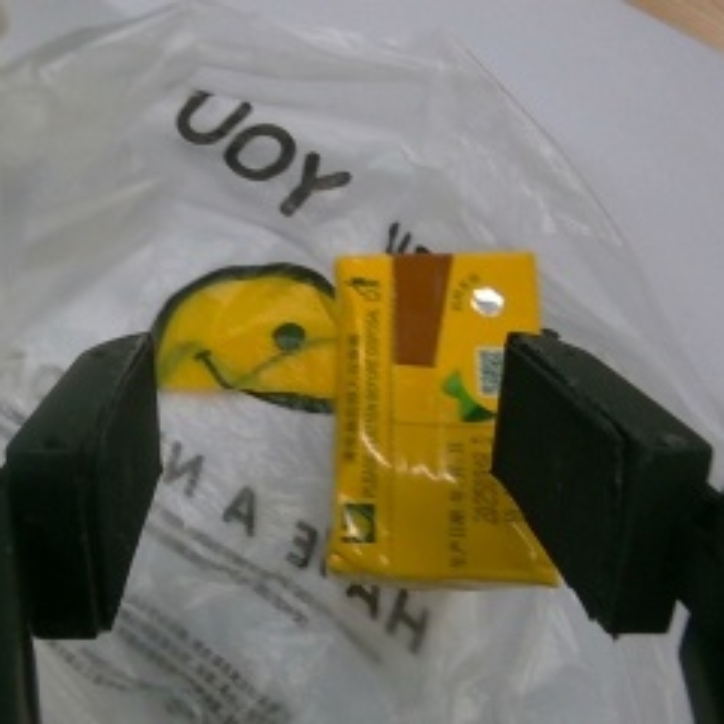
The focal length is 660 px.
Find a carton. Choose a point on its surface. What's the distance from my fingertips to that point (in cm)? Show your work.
Where the fingertips would meet: pixel (343, 399), depth ≈ 11.2 cm
Carton: pixel (429, 438), depth ≈ 13.3 cm
Ahead = object depth − fingertip depth = 13.3 − 11.2 = 2.1 cm
Right of the fingertips ≈ 1.9 cm
Down from the fingertips ≈ 0.9 cm
Total distance = √(ahead² + right² + down²) = √(2.1² + 1.9² + 0.9²) = 3.0 cm
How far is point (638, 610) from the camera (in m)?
0.077
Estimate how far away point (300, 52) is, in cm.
20.4
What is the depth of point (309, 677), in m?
0.204
